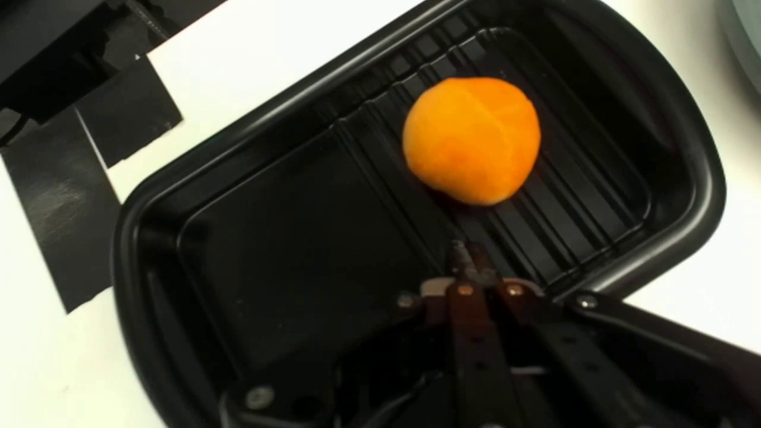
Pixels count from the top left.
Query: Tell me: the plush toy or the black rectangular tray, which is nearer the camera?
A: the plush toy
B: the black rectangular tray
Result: A: the plush toy
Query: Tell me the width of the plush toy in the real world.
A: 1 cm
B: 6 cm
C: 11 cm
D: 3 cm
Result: B: 6 cm
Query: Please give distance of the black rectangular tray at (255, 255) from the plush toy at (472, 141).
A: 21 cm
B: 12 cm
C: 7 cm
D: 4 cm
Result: B: 12 cm
